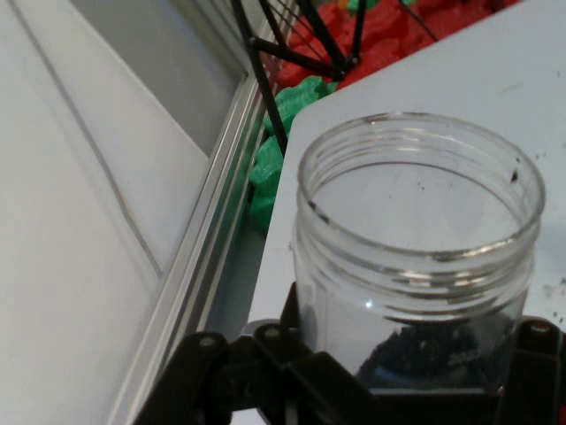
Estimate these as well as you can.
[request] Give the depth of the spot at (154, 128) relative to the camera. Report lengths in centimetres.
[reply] 86.2 centimetres
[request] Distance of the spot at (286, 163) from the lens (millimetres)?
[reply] 741 millimetres
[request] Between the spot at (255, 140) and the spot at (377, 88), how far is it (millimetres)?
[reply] 303 millimetres
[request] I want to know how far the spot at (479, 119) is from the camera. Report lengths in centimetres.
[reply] 57.0 centimetres
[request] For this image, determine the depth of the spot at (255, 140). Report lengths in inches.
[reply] 38.6 inches
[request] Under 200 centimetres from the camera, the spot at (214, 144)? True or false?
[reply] True
